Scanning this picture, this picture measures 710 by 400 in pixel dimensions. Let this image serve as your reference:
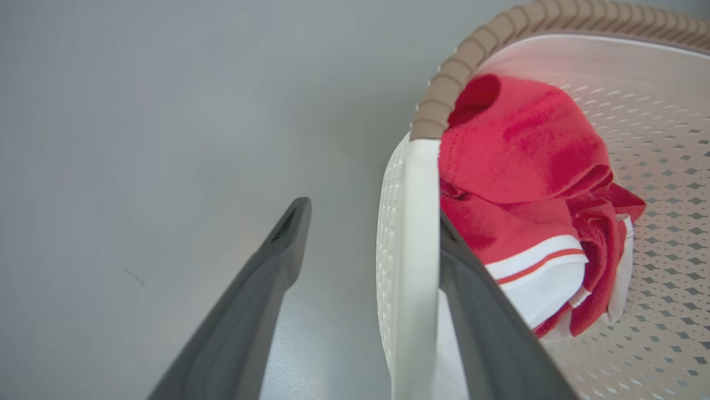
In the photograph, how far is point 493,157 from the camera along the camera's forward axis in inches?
4.70

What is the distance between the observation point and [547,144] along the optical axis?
0.121 m

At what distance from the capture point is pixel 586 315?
0.566 ft

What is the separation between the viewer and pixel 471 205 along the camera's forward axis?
121 millimetres

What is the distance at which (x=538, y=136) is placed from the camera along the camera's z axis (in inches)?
4.77

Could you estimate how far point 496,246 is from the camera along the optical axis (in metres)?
0.121
